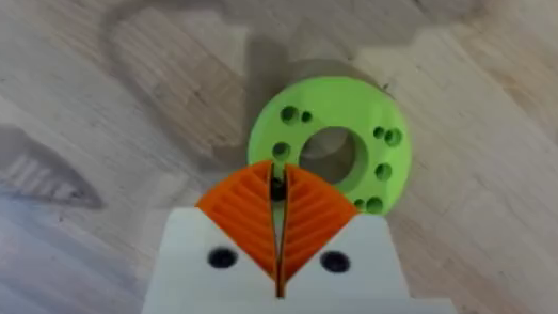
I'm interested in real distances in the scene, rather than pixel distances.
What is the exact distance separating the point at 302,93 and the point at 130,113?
3.79 inches

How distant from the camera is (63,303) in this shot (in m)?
0.264

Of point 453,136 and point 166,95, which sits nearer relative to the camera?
point 166,95

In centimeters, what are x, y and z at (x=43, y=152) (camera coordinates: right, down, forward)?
(-13.7, -0.3, 22.2)

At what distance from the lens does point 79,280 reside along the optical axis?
0.257 metres

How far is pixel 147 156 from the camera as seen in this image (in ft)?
0.742

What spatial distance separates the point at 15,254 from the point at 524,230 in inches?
13.11

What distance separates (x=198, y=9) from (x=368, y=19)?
0.288ft

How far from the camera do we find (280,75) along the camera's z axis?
212mm

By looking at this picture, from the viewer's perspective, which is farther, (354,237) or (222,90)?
(222,90)

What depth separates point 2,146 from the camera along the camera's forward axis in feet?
0.718

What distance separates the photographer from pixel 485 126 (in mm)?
233

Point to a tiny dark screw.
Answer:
(275, 187)

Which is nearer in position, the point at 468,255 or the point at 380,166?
the point at 380,166

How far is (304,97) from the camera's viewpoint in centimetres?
21.1

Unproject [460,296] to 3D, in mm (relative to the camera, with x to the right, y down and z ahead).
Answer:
(129, 99, 283)

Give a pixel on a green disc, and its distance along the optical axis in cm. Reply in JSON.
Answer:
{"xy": [329, 154], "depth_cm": 23.5}

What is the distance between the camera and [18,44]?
19.7 cm

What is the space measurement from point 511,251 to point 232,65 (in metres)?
0.224
